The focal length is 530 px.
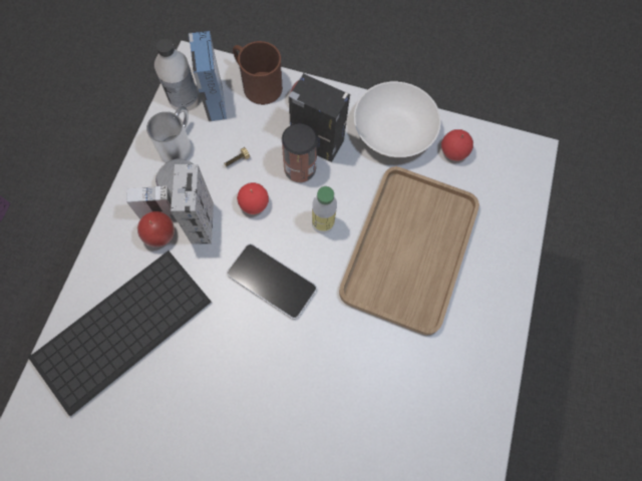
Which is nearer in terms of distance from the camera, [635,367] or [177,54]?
[177,54]

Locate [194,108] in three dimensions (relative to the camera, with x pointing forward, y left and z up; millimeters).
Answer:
(1110, 268, 279)

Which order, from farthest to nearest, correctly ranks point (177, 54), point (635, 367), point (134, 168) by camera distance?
point (635, 367) > point (134, 168) > point (177, 54)

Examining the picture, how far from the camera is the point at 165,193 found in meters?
0.947

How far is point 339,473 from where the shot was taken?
2.887 ft

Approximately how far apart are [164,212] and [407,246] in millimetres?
471

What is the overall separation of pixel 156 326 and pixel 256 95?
0.503 m

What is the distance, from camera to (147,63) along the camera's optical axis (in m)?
2.176

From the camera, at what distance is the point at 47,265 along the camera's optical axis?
6.150 feet

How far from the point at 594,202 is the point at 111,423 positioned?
6.101 ft

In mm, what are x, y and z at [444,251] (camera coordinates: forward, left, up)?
(1016, -239, -20)

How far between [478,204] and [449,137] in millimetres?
145

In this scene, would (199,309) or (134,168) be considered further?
(134,168)

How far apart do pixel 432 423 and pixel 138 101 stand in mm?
1752

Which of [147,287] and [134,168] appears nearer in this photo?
[147,287]

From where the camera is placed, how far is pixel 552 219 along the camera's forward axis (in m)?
1.992

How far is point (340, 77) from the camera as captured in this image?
2181 mm

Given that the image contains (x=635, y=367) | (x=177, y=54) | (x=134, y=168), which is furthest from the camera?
(x=635, y=367)

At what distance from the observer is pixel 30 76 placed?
213.8 centimetres

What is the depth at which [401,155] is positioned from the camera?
1.031m

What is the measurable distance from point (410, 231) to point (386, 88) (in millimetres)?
310

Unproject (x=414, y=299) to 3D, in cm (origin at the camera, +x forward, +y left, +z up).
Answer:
(98.2, -17.5, -11.0)

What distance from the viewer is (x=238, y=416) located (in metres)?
0.906
